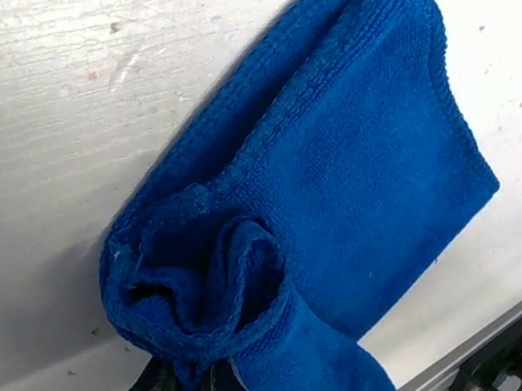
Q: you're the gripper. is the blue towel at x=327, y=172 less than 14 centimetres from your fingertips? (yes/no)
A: yes
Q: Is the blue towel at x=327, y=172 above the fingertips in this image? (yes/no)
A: yes
